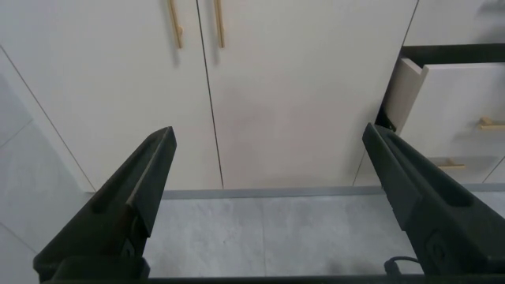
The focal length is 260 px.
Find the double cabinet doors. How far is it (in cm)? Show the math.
Location: (300, 102)
Endpoints: (35, 94), (383, 94)
Apparent size = 383 − 35 = 348 px
Real size ≈ 77.2 cm
Distance = focal length × real size ÷ apparent size = 260 × 77.2 ÷ 348 = 57.7 cm
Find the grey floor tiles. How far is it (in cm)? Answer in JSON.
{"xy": [260, 236], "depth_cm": 76.5}
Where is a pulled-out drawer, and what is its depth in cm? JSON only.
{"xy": [453, 99], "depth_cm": 51.6}
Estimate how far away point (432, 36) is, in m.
0.495
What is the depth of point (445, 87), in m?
0.496
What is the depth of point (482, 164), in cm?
74.2
